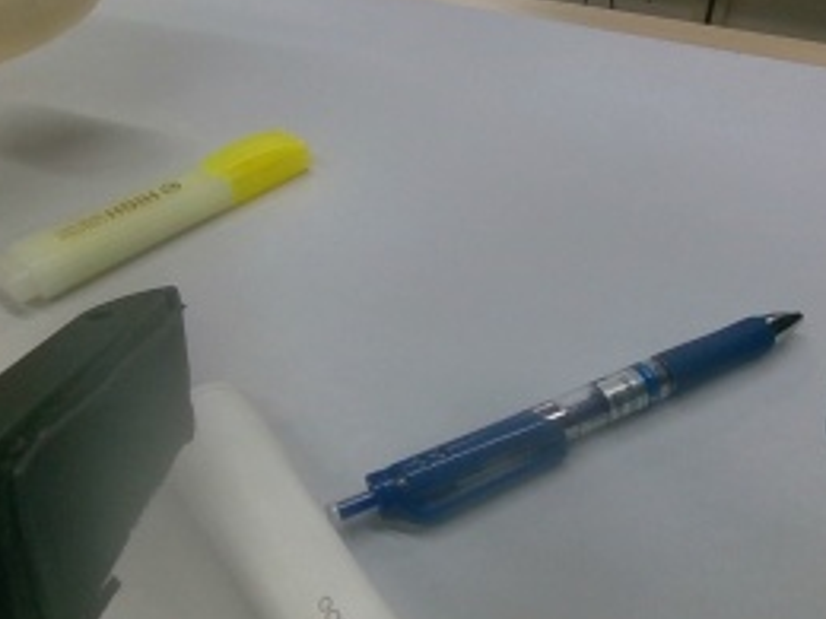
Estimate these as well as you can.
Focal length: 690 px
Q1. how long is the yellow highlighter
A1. 11.9cm.

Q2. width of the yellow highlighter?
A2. 1.9cm.

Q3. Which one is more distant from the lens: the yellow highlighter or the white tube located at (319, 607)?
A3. The yellow highlighter.

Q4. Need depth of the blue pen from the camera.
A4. 16.3cm.

